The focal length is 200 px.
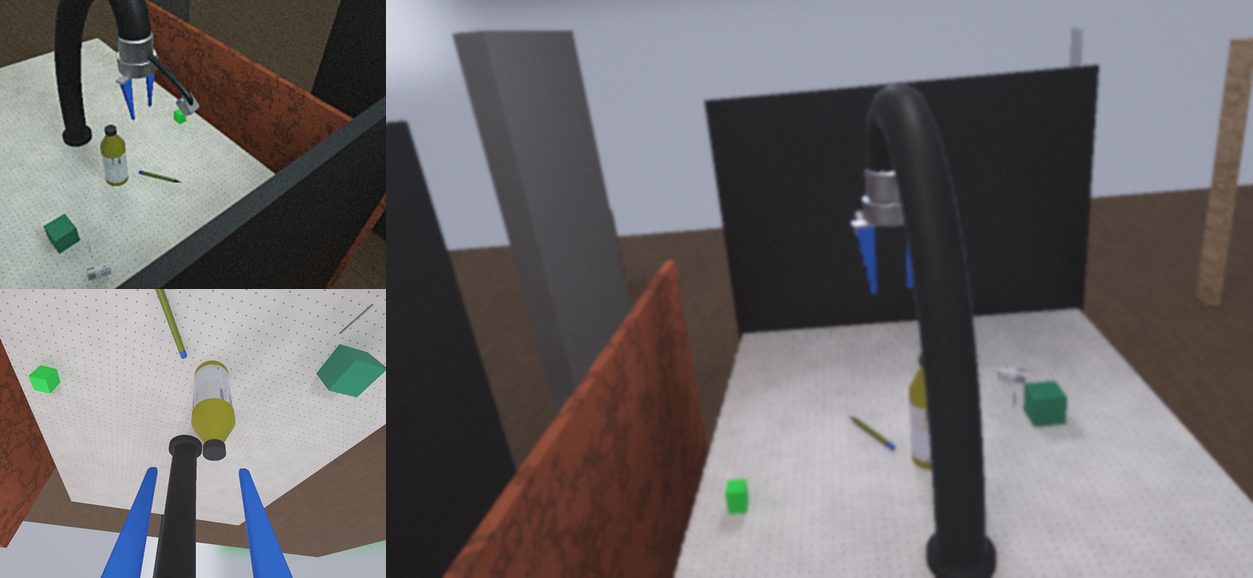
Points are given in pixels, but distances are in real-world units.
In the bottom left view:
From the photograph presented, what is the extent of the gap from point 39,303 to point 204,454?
33.7 cm

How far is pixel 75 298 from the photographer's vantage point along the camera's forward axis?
11.39 inches

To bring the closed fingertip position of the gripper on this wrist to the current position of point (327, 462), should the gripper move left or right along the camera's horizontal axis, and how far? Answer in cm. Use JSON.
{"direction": "right", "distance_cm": 38.4}

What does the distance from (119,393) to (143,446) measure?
0.180 m

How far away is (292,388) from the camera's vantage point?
0.386m

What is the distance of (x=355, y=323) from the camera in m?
0.297

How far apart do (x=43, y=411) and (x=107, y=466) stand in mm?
245

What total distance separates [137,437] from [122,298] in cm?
31.3

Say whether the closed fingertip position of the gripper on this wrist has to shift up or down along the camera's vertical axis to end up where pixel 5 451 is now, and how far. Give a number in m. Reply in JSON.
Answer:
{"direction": "down", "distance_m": 0.030}

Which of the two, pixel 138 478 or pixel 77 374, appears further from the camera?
pixel 138 478

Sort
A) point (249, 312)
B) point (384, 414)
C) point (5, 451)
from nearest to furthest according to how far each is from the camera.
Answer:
point (249, 312)
point (384, 414)
point (5, 451)

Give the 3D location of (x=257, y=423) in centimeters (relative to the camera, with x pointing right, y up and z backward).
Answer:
(15.3, 2.2, -46.2)

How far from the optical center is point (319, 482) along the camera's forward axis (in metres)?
2.248

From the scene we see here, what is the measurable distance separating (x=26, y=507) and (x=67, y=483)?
0.720ft

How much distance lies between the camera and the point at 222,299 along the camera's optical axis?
0.282 m

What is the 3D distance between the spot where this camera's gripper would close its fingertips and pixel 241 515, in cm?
85.7

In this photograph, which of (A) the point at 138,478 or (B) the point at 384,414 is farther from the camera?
(A) the point at 138,478

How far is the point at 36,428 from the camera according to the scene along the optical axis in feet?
2.371

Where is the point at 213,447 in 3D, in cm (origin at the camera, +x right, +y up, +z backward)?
(2.6, -1.7, -24.0)

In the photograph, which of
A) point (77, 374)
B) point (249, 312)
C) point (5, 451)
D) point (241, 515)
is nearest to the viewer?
point (249, 312)

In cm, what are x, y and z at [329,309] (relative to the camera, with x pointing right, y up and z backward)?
(20.0, 18.1, -28.6)

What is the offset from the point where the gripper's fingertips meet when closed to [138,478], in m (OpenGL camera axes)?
(-0.191, -0.134, -0.549)

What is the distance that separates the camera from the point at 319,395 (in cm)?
39.5

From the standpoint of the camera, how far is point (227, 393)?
296 millimetres

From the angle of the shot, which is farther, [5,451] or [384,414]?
[5,451]

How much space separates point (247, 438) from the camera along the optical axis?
1.645 feet

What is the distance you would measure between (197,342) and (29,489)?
34.03 inches
